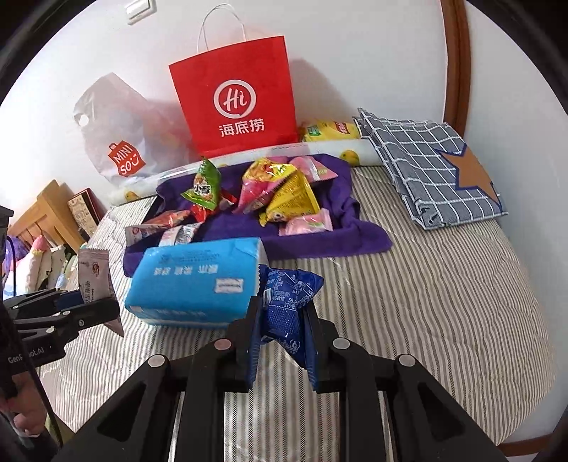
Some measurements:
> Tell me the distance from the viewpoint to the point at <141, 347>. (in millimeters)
roughly 212 mm
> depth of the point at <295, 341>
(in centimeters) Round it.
roughly 10 cm
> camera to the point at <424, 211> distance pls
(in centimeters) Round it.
roughly 26 cm
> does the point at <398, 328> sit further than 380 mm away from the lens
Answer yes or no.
no
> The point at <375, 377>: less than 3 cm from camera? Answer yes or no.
no
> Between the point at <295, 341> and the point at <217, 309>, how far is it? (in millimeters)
roughly 105 mm
